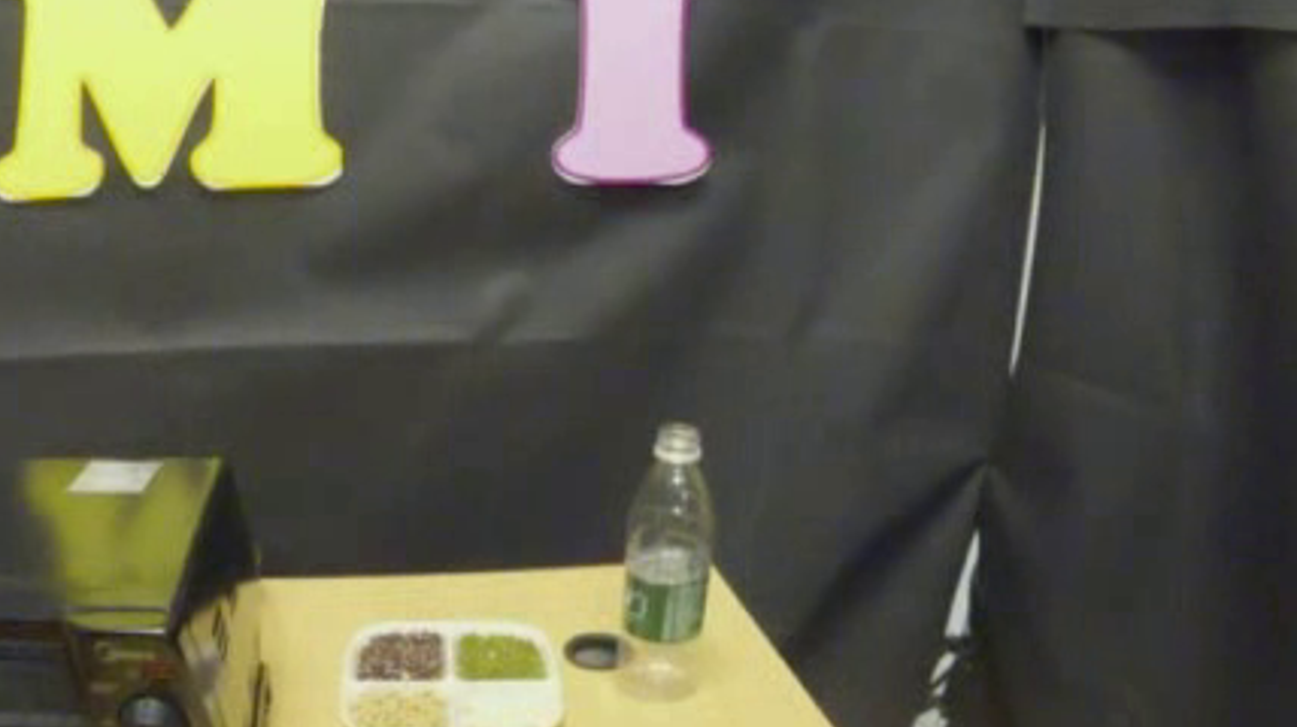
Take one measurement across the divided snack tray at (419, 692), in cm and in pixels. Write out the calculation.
Physical span ≈ 15.5 cm
Opposite edges: (340, 683), (559, 683)
Apparent span = 559 - 340 = 219 px
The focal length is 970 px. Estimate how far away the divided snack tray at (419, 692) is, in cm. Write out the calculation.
Distance from the camera = focal length × physical span / apparent span = 970 × 15.5 / 219 = 68.7 cm
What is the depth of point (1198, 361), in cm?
76.8
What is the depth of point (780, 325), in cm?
101.7
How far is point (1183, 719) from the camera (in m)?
0.760
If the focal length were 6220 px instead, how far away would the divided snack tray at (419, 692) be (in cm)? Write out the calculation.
Distance from the camera = focal length × physical span / apparent span = 6220 × 15.5 / 219 = 440.2 cm
